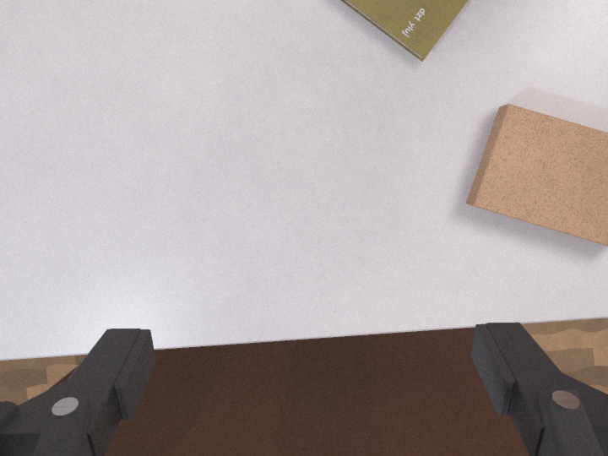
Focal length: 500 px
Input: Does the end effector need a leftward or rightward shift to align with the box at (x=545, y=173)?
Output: Right.
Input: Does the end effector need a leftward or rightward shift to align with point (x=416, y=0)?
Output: Right.
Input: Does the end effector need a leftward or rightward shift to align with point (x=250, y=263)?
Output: Left.
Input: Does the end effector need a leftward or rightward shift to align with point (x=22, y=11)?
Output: Left.
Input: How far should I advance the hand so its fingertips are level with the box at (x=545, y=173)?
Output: 24.4 centimeters.
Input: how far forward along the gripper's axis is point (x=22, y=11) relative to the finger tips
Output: 32.6 centimeters.
